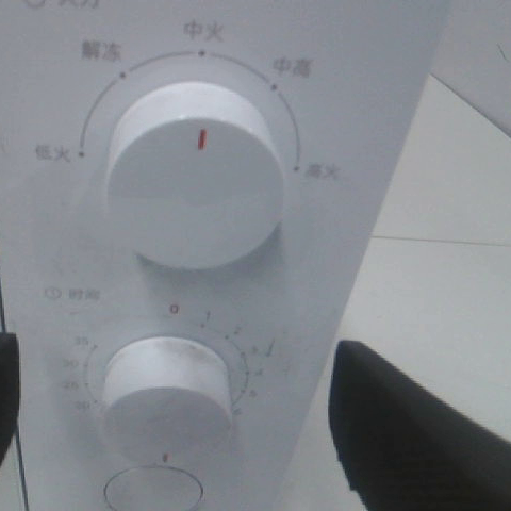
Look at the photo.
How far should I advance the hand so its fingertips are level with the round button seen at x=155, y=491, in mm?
~46 millimeters.

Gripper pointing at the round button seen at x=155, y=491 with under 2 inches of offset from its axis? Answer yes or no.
No.

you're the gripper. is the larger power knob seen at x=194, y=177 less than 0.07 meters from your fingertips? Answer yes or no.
Yes.

